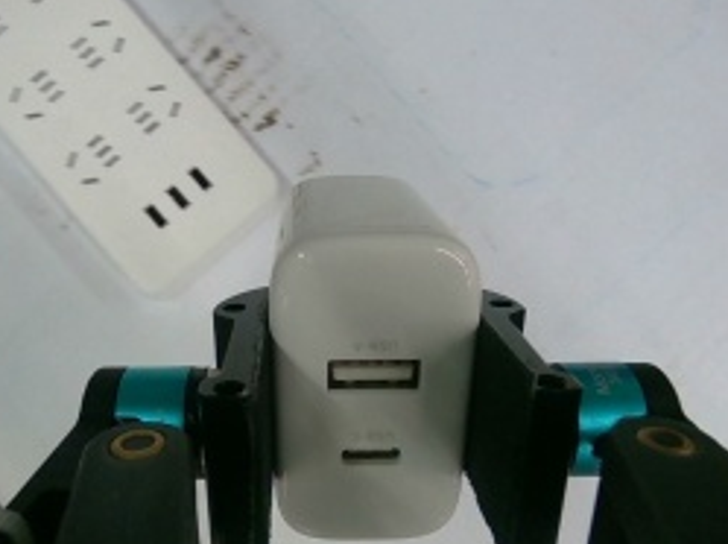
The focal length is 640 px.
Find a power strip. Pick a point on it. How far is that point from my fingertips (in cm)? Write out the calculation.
Where the fingertips would meet: pixel (350, 378), depth ≈ 11.2 cm
Power strip: pixel (77, 124), depth ≈ 30.7 cm
Ahead = object depth - fingertip depth = 30.7 - 11.2 = 19.5 cm
Right of the fingertips ≈ -11.7 cm
Down from the fingertips ≈ -11.2 cm
Total distance = sqrt(ahead^2 + right^2 + down^2) = sqrt(19.5^2 + (-11.7)^2 + (-11.2)^2) = 25.3 cm
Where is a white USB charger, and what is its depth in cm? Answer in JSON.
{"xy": [375, 378], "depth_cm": 10.0}
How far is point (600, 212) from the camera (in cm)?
34.4
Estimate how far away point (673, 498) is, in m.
0.063
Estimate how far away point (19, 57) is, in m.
0.305
